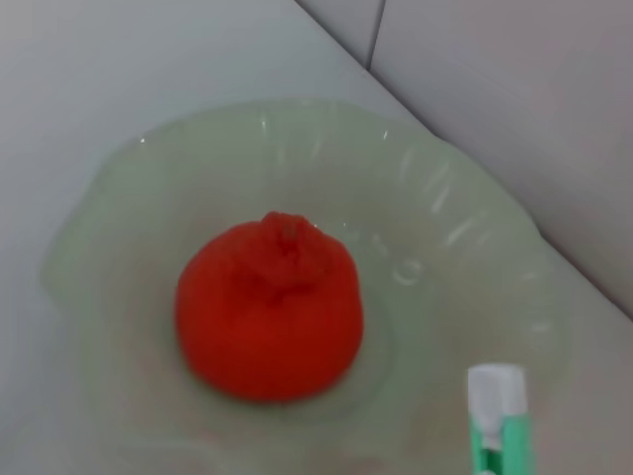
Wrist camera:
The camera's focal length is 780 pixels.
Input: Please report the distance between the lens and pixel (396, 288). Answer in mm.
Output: 396 mm
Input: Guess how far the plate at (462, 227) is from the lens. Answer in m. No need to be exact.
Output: 0.39 m
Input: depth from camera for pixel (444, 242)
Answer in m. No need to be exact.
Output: 0.39 m
